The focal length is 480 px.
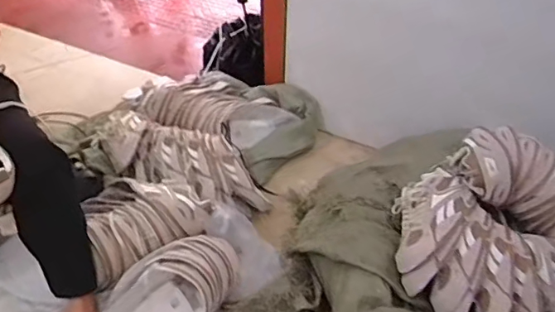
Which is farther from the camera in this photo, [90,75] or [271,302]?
[90,75]

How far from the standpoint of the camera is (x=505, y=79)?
5.756 ft

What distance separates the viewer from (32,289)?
3.687 feet

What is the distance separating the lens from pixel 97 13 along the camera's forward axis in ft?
8.356

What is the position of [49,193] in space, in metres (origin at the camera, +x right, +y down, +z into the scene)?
(-0.483, 0.079, 1.037)

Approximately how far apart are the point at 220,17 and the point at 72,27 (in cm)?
75.2

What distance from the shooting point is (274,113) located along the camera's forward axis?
4.885 ft

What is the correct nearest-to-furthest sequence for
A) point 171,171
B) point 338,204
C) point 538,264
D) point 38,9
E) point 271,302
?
1. point 538,264
2. point 271,302
3. point 338,204
4. point 171,171
5. point 38,9

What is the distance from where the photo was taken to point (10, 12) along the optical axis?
242.3cm

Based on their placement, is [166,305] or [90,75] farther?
[90,75]

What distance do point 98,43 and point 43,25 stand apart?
0.269m

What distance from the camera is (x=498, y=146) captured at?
37.18 inches

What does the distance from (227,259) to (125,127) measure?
50.7cm

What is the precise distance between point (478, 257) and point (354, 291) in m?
0.238

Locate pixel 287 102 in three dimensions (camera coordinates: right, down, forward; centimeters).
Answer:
(3.1, -17.3, 156.0)

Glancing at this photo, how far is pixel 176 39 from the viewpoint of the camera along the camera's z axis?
233.1 cm

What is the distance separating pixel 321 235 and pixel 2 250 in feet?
2.461

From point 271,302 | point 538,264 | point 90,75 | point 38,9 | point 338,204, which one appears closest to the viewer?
point 538,264

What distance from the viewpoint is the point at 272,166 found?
1442 mm

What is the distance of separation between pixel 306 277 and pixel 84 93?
1.147 metres

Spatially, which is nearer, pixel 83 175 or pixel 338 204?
pixel 338 204

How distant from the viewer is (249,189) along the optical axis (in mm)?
1292

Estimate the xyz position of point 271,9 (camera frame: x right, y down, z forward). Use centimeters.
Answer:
(-1.9, -45.3, 150.4)
